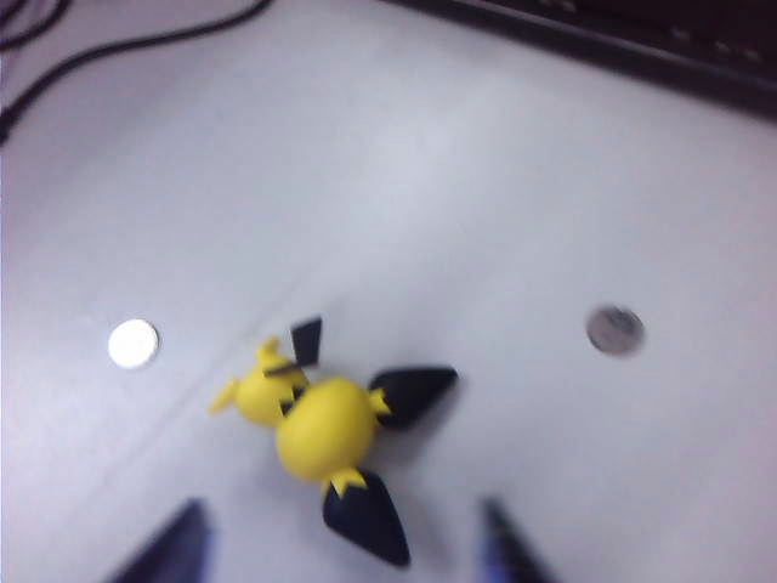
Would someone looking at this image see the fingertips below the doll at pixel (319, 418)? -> yes
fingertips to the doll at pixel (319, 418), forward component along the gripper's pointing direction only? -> around 2.3 inches
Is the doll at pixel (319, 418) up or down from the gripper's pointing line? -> down
